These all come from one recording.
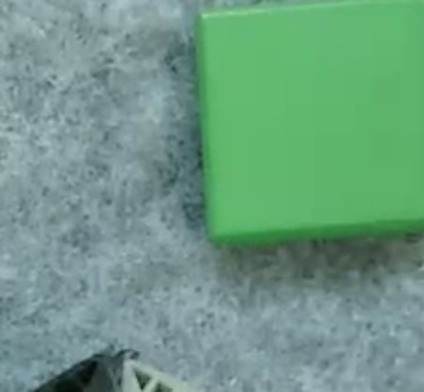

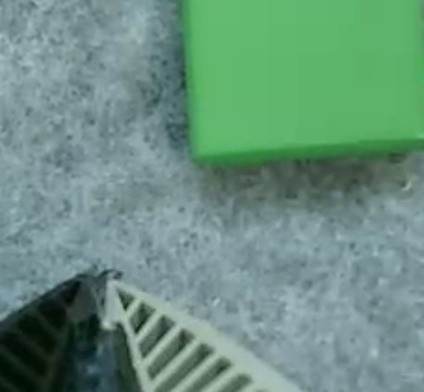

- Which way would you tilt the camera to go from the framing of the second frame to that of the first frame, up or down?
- up
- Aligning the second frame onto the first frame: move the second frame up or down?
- down
